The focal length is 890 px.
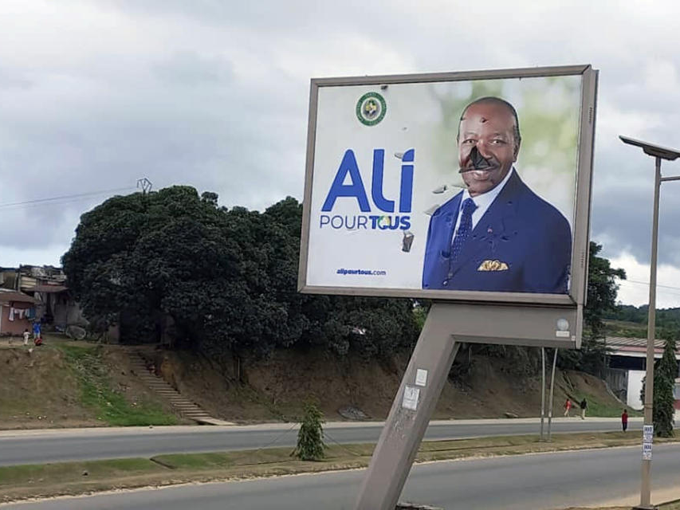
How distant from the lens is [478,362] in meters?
62.9

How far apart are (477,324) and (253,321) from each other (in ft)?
89.5

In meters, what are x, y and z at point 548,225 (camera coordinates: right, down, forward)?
(3.15, -0.45, 13.44)

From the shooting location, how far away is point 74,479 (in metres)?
19.6

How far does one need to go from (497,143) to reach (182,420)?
90.4 feet

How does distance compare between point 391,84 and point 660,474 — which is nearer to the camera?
point 391,84

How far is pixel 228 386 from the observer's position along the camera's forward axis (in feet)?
143

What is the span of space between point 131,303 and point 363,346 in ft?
48.2

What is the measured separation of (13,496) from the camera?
1605 cm

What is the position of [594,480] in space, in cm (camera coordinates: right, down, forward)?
(741, 656, 2586)

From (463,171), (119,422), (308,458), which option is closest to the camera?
(463,171)

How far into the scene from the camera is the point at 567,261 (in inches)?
522

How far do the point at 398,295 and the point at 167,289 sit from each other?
2685 centimetres

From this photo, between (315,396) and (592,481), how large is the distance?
23.6 m

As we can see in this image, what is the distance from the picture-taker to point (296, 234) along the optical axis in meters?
46.2

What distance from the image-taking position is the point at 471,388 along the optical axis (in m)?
60.4

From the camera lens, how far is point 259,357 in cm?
4316

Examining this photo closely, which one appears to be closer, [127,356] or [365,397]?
[127,356]

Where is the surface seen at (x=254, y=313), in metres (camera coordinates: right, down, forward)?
(-3.88, 2.67, 40.32)

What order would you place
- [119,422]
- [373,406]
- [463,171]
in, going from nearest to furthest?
[463,171] → [119,422] → [373,406]

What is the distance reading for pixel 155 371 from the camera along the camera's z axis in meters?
42.0

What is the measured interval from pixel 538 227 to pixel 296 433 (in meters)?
24.2

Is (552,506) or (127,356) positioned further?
(127,356)
